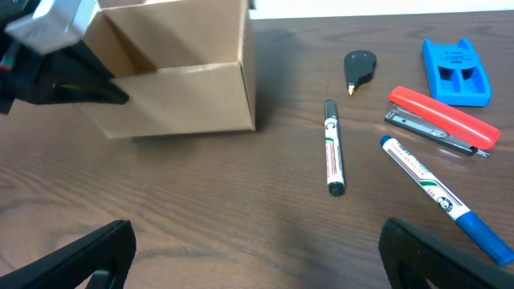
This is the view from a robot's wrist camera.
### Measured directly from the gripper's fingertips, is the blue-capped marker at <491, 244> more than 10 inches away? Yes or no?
No.

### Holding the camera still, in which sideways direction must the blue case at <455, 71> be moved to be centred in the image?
Left.

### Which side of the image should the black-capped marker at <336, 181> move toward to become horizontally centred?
Left.

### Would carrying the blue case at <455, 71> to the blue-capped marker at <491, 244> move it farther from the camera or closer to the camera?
Closer.

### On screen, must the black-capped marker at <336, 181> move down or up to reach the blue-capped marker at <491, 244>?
Down.

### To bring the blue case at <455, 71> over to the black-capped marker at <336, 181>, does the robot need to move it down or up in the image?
Down.

